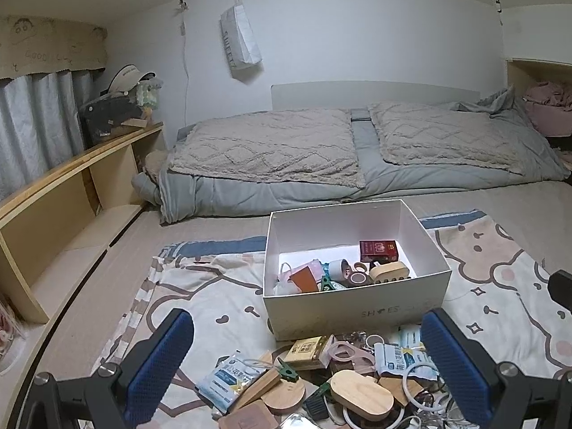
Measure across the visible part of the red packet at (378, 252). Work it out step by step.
Real size ≈ 8.7 cm
Opposite edges: (360, 252), (398, 252)
Apparent size = 398 - 360 = 38 px
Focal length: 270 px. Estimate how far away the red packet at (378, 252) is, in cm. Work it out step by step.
Depth = focal length × real size / apparent size = 270 × 8.7 / 38 = 61.8 cm
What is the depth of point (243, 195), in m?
0.888
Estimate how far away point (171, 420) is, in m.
0.296
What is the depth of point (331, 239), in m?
0.656
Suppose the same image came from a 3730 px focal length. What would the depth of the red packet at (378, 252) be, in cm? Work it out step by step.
Depth = focal length × real size / apparent size = 3730 × 8.7 / 38 = 854.0 cm
